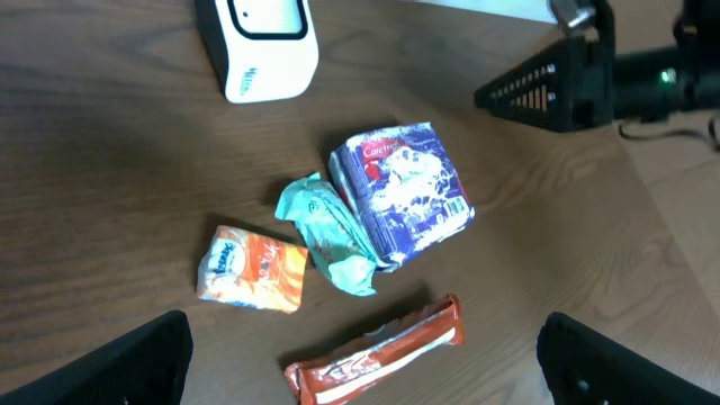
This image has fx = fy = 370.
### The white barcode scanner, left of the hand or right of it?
Left, no doubt.

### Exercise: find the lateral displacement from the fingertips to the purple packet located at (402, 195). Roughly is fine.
4 cm right.

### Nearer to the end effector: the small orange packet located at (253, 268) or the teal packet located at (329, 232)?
That would be the small orange packet.

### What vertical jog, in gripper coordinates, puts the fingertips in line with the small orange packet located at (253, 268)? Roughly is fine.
The TCP, moving up or down in the gripper's own frame to center on the small orange packet located at (253, 268), needs to go 9 cm down.

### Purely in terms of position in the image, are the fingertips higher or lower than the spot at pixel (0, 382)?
In the image, the fingertips appear higher than the spot at pixel (0, 382).

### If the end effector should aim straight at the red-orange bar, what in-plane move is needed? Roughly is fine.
The offset is 1 cm right and 17 cm down.

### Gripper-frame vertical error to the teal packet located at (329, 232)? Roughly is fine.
The TCP, moving up or down in the tool frame to center on the teal packet located at (329, 232), needs to go 9 cm down.

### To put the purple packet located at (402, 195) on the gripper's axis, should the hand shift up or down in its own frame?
To aim directly at the purple packet located at (402, 195), the end effector must shift, in its own frame, down.

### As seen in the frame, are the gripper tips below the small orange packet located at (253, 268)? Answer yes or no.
Yes.

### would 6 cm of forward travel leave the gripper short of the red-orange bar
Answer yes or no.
Yes.

